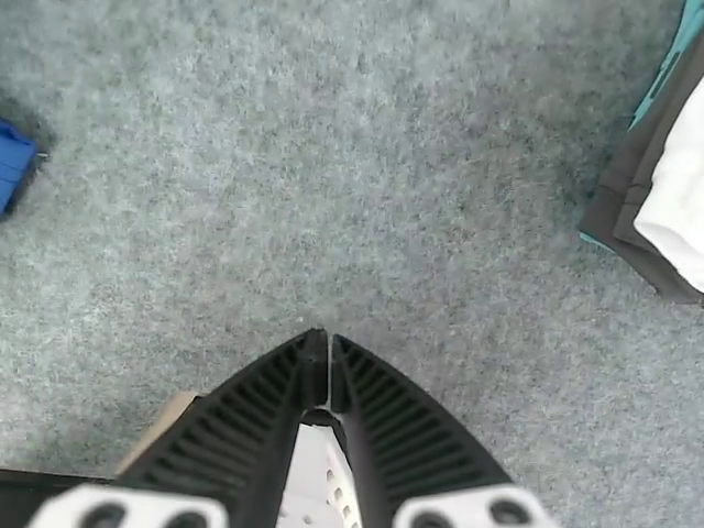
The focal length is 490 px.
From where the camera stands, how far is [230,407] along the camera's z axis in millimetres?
100

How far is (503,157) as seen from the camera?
212 millimetres

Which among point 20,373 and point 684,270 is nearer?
point 684,270

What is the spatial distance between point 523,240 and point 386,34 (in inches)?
4.11

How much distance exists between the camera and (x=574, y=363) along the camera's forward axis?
240 millimetres

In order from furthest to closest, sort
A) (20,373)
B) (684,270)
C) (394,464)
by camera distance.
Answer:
1. (20,373)
2. (684,270)
3. (394,464)

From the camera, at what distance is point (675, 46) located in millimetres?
194

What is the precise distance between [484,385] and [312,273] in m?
0.10

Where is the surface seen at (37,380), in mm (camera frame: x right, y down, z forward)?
(-150, 53, 229)

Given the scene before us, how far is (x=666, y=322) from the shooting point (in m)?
0.24

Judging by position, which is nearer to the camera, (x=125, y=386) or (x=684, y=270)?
(x=684, y=270)

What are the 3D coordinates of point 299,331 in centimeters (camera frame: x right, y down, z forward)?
(-2.9, 3.1, 22.9)

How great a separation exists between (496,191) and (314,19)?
102 mm

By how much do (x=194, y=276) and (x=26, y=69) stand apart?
0.10 m

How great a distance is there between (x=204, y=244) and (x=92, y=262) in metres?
0.05

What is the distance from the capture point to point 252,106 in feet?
0.66

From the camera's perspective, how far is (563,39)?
0.20m

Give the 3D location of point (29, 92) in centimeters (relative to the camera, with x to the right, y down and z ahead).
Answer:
(-13.2, -6.8, 19.6)

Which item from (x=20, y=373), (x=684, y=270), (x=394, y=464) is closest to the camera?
(x=394, y=464)

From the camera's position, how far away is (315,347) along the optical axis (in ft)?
0.41

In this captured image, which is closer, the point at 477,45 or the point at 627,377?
the point at 477,45

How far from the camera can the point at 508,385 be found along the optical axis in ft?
0.79

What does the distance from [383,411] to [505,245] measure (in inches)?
5.50
